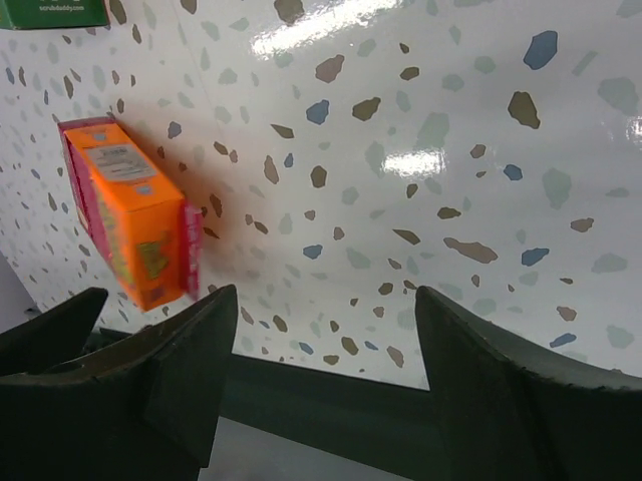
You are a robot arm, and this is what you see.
Annotating this image, I draw a line starting at the gripper and ending at the white barcode label at (118, 162). Does it head right or left?
Answer: left
Pulling the white barcode label at (118, 162) to centre it in the picture: is the trailing edge its left or right side?
Answer: left
